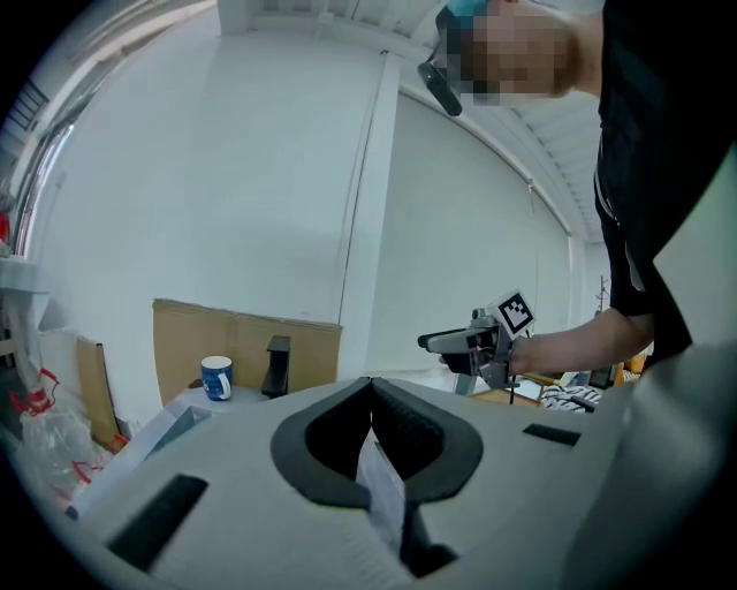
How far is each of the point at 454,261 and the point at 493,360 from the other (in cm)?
84.6

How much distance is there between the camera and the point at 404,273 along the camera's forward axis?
2.764ft

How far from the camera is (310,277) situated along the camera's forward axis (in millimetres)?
499

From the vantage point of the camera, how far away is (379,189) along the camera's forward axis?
0.547 metres

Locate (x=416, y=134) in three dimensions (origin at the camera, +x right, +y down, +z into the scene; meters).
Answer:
(0.320, -1.038, 0.887)

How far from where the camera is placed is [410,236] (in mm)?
855

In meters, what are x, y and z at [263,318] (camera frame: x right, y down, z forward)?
(-0.289, 0.075, 0.435)

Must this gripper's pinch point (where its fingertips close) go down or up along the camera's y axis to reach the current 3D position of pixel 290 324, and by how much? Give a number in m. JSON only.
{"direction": "down", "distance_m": 0.038}

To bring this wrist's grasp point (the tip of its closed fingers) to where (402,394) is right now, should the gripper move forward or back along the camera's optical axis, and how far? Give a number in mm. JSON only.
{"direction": "back", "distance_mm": 28}

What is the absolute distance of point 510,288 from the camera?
1.191m

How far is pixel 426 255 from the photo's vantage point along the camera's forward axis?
2.914ft

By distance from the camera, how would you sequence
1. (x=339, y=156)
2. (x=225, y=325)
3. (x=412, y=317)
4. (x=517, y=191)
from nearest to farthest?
1. (x=225, y=325)
2. (x=339, y=156)
3. (x=412, y=317)
4. (x=517, y=191)

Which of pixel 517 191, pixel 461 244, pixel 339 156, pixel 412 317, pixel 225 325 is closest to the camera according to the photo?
pixel 225 325

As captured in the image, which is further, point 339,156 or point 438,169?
point 438,169

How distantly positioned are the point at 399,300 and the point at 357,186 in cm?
53.1

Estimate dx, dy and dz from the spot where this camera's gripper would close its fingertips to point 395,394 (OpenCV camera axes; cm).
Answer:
(0.7, 0.0, -2.8)

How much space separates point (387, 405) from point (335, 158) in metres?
0.701

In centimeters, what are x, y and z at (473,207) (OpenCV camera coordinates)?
(74.5, -58.8, 103.9)

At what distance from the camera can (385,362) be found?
80.5 cm

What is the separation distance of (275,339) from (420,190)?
3.285 feet

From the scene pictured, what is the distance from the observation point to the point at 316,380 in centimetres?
46.9

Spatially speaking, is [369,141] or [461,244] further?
[461,244]

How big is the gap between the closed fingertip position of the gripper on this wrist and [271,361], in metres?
0.339

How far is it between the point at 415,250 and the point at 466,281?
42.4 cm

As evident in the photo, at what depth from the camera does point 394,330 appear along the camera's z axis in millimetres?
822

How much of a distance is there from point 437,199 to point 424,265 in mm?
426
